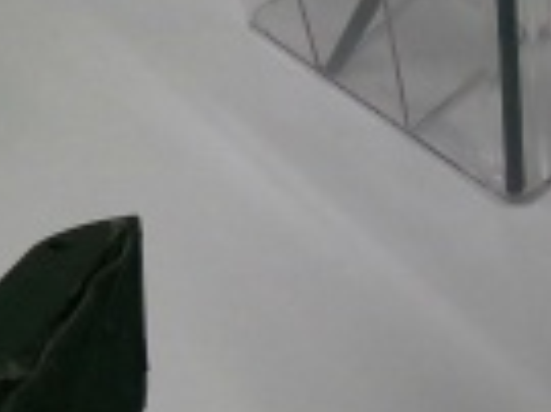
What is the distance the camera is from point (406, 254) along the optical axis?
234 millimetres

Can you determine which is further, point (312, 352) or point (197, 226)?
point (197, 226)

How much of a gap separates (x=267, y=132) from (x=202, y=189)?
0.091 ft

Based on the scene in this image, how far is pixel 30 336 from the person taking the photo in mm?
74

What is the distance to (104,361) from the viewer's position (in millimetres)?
85

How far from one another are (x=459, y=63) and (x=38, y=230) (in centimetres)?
13.8

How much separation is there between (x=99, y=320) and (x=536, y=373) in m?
0.146

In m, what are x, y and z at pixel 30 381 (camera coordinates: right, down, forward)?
(-0.019, 0.013, 0.070)

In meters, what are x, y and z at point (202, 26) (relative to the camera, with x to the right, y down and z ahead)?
(-0.025, -0.063, 0.315)

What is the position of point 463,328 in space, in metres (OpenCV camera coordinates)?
(0.047, 0.030, 0.217)

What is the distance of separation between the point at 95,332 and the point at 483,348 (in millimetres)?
147

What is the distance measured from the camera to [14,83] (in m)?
0.322

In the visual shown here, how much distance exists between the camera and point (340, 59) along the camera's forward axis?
0.869 ft

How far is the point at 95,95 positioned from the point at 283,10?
0.242 ft

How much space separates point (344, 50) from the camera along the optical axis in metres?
0.259

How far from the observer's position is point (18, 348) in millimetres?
72

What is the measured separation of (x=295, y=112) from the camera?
278mm

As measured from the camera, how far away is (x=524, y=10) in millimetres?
183

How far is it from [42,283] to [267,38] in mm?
229
